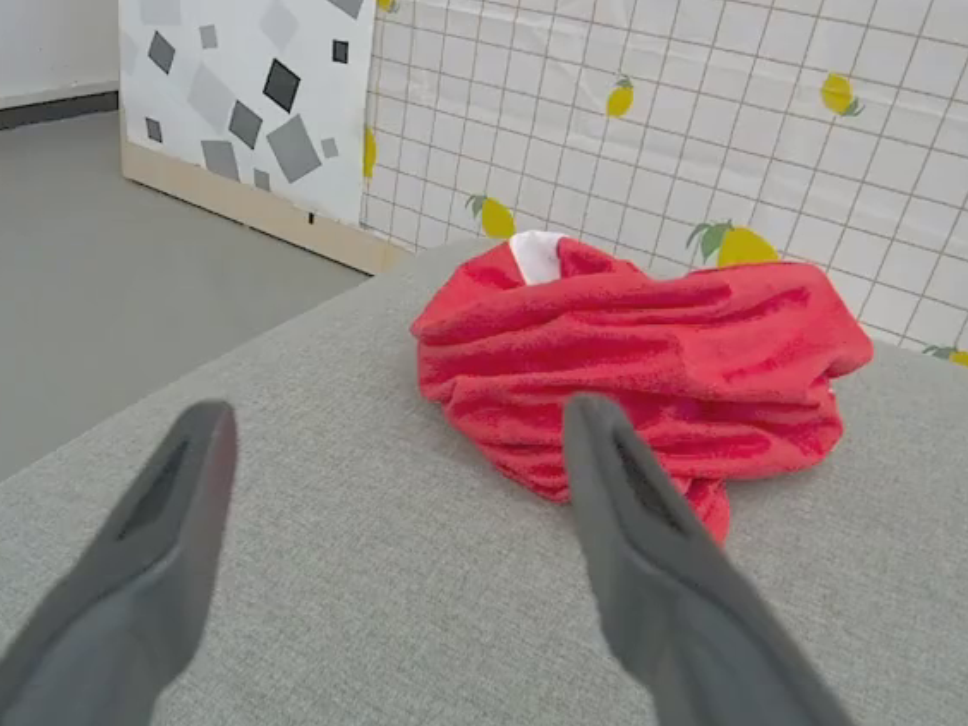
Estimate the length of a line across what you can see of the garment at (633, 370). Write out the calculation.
Real span ≈ 17.4 cm
Opposite edges: (419, 317), (842, 422)
Span in the image = sqrt((842 - 419)^2 + (422 - 317)^2) = 436 px
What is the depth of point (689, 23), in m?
0.93
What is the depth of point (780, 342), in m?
0.33
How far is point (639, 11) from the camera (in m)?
0.95
